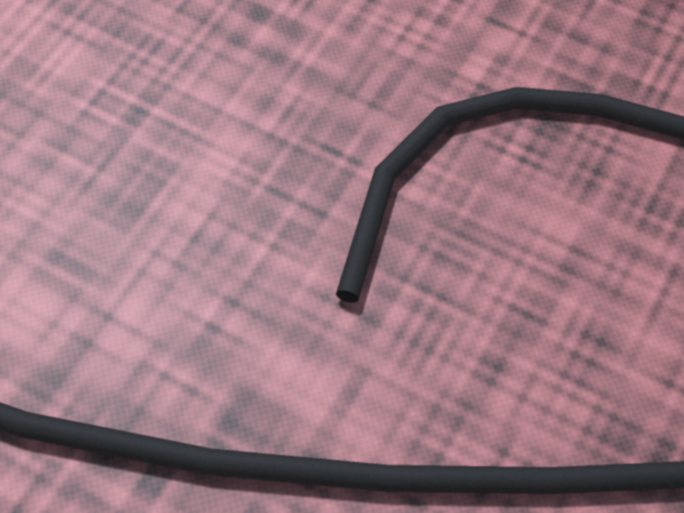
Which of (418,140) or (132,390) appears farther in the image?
(418,140)

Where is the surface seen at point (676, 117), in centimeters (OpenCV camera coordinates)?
(9.3, -3.9, 32.7)

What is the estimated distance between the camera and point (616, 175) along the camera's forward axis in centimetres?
32.4

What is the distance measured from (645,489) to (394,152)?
0.110m

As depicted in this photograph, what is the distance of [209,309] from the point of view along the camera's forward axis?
0.302 meters

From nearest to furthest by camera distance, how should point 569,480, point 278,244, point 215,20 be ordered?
point 569,480 → point 278,244 → point 215,20

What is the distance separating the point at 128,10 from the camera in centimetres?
35.2

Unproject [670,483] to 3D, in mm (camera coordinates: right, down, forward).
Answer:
(77, 53, 275)

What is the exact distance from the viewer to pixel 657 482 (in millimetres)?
275

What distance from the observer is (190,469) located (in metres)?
0.277

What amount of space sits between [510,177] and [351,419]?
0.084 metres

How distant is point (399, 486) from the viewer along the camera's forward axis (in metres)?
0.274

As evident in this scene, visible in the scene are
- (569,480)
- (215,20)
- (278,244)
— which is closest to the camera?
(569,480)

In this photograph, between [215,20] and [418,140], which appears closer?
[418,140]

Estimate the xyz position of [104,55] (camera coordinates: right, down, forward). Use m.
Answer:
(-0.069, -0.059, 0.343)

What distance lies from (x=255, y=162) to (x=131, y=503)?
0.101 metres

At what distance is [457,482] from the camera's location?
274 millimetres

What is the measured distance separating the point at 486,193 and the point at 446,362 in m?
0.053

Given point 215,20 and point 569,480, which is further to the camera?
point 215,20

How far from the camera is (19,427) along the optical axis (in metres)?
0.279

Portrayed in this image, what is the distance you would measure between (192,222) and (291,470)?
7.7 cm

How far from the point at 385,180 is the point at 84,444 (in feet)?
0.342

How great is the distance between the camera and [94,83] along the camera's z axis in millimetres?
338
